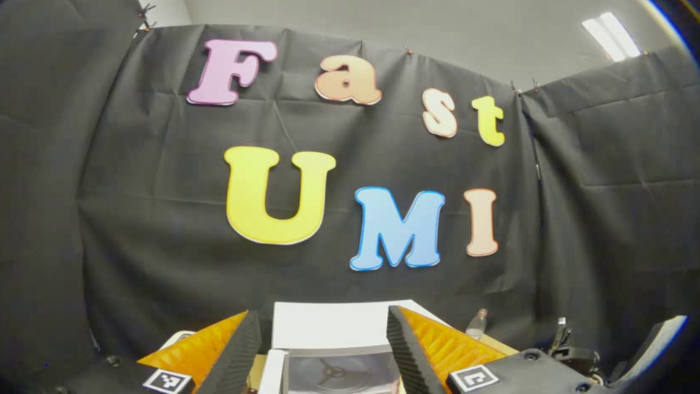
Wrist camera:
For this image, is the surface at 391,66 less than 50cm away from the camera? no
the surface at 333,322 or the surface at 292,22 nearer to camera the surface at 333,322
how far away is the surface at 213,123 from the camera in this shot ~78.1cm
How far do you reckon the surface at 292,22 is from the surface at 307,367? ~284.7cm
